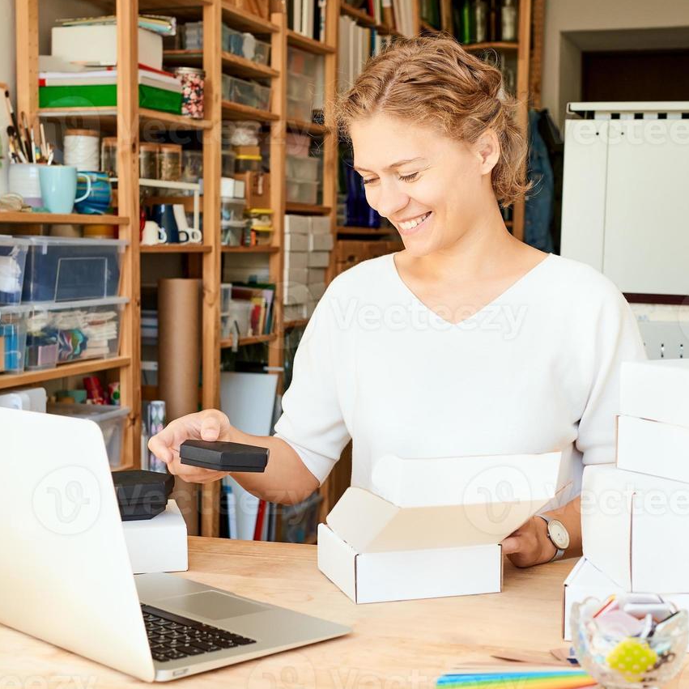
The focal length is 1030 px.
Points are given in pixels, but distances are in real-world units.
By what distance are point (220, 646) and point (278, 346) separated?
2748 mm

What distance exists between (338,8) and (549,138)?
180 cm

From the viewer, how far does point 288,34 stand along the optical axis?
370cm

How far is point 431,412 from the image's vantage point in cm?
165

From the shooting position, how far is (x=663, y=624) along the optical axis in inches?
36.6

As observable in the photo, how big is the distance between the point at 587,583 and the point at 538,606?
15 cm

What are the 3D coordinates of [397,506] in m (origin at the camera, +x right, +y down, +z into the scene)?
(0.06, 0.18, 1.16)

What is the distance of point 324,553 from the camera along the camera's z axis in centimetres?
137

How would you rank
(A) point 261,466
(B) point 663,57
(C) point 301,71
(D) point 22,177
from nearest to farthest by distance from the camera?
(A) point 261,466, (D) point 22,177, (C) point 301,71, (B) point 663,57

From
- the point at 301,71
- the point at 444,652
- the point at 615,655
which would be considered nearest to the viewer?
the point at 615,655

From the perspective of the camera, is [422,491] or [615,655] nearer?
[615,655]

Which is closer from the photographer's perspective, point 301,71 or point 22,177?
point 22,177

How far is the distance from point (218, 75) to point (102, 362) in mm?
1018

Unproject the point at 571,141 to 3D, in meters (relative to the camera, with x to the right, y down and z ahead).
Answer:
(0.67, -0.60, 3.01)

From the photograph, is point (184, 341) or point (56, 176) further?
point (184, 341)

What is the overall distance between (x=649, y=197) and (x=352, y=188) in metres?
1.77

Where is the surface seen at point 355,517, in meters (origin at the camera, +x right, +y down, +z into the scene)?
(0.01, 0.22, 1.28)

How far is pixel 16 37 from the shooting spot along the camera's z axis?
2734 mm

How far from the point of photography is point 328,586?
1330 mm

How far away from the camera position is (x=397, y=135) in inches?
62.1

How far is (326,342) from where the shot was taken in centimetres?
178

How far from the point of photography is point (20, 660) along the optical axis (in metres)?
1.09

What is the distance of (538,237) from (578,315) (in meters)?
3.73
